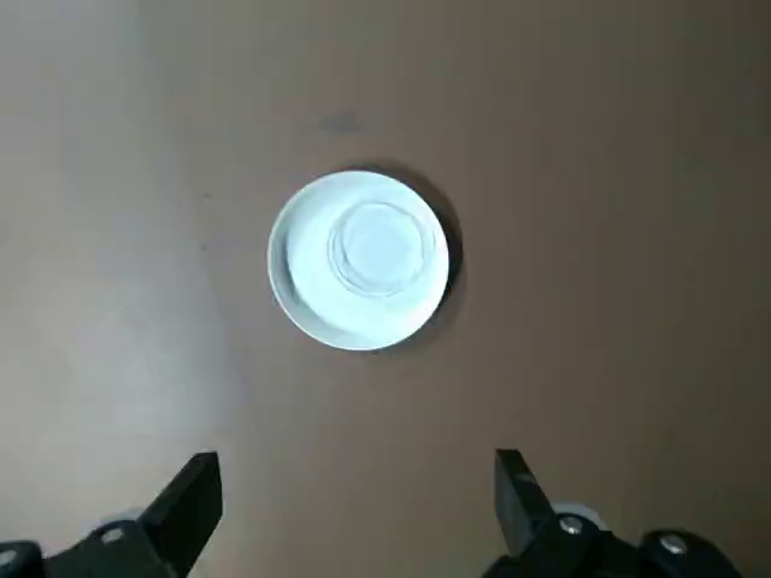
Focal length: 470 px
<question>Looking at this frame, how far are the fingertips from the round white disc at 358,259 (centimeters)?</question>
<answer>34.9 cm from the fingertips.</answer>
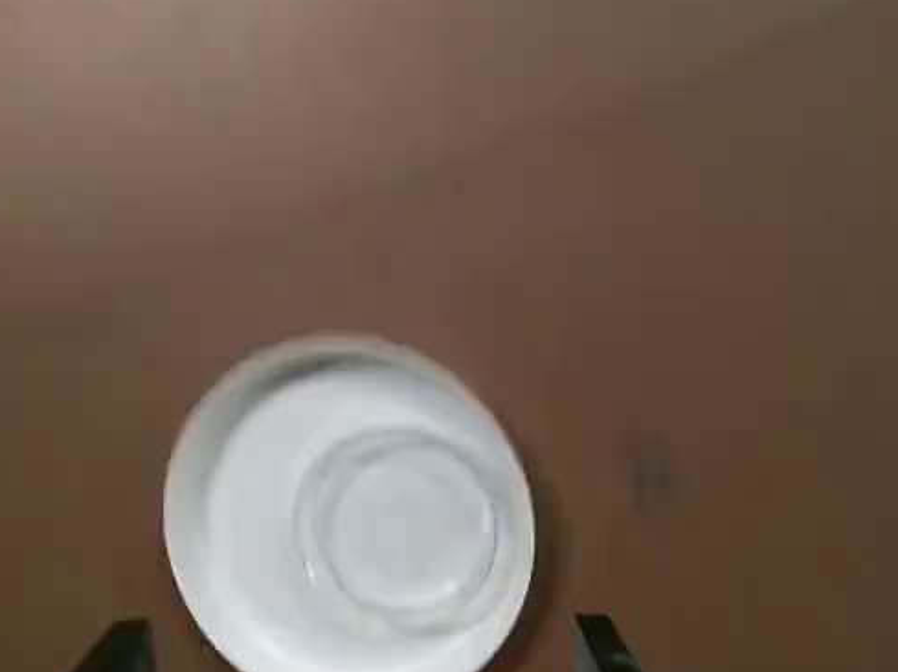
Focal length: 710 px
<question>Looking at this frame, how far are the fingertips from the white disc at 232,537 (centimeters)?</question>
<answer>23.8 cm from the fingertips.</answer>
